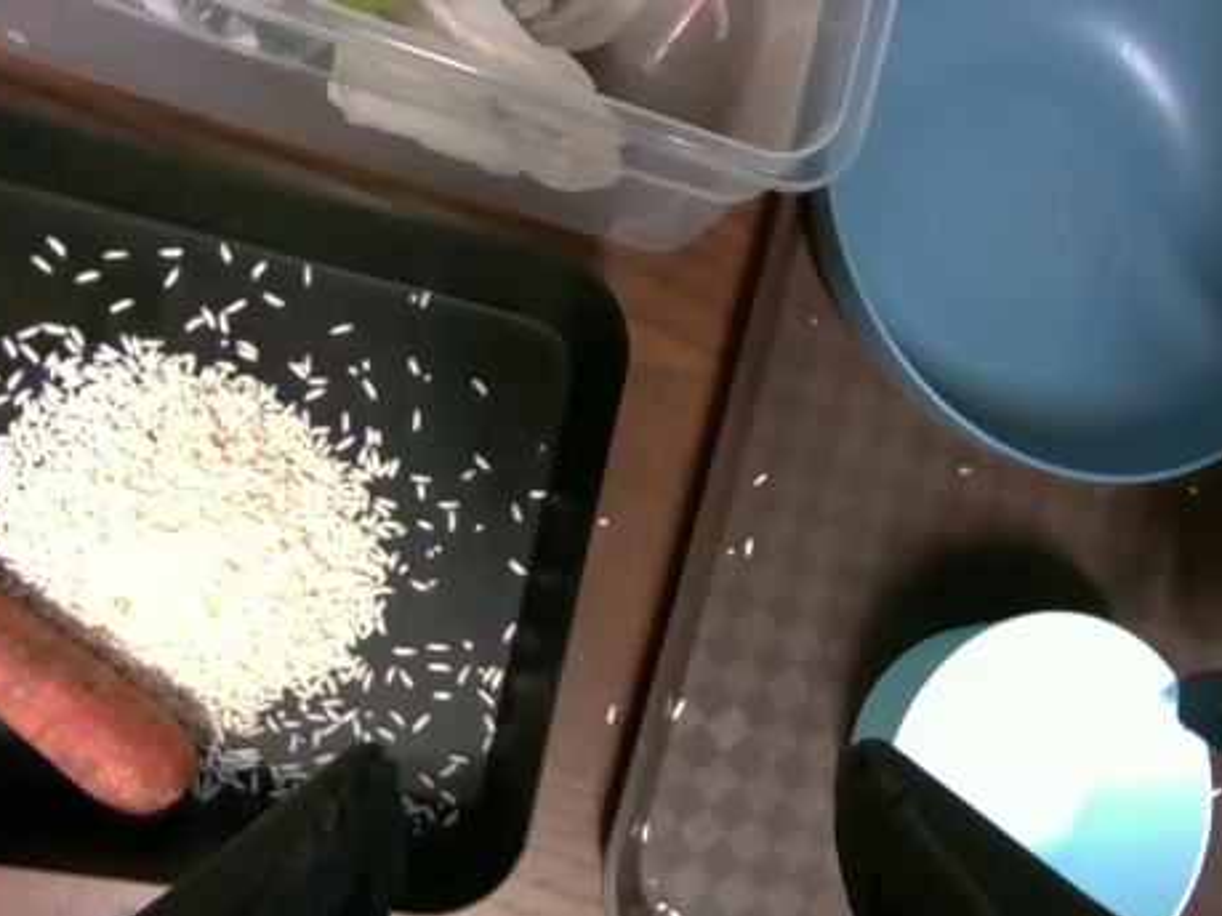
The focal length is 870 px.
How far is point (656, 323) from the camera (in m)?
0.30
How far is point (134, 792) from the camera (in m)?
0.23
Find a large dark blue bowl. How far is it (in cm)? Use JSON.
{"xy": [1087, 225], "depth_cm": 33.2}
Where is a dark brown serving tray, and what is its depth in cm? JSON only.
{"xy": [914, 536], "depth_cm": 31.3}
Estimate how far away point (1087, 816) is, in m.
0.31
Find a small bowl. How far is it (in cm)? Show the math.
Position in the image: (1026, 704)
Edges: (924, 641), (1208, 830)
Apparent span = √((1208 − 924)² + (830 − 641)²) = 341 px
Real span ≈ 11.0 cm
Distance from the camera = focal length × real span / apparent span = 870 × 11.0 / 341 = 28.1 cm
